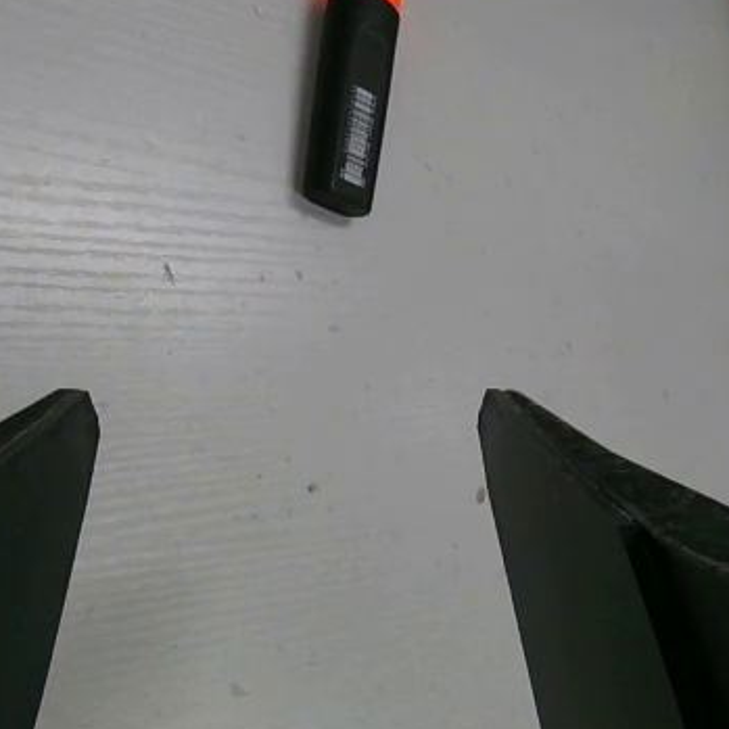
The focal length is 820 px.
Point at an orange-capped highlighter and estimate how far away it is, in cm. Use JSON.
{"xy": [360, 32], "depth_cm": 25.7}
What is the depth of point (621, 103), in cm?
37.7
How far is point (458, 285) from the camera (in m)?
0.28
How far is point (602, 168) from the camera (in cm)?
35.5
